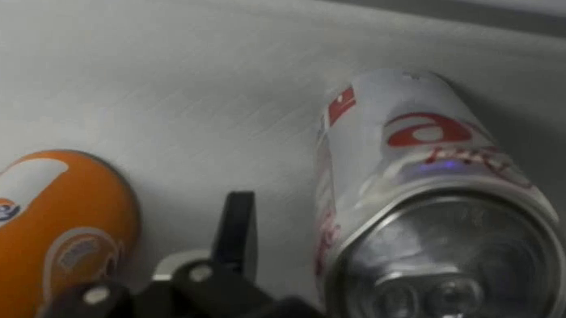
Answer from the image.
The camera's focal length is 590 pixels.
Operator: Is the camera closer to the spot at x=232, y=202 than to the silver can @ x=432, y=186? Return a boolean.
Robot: False
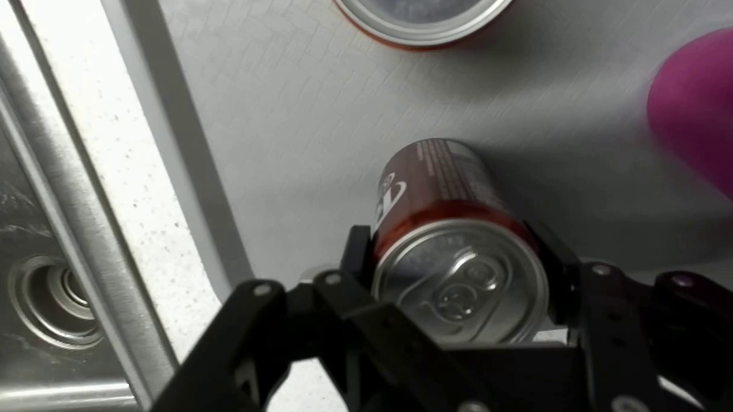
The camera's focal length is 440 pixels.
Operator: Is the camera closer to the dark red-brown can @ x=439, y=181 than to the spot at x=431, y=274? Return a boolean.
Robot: False
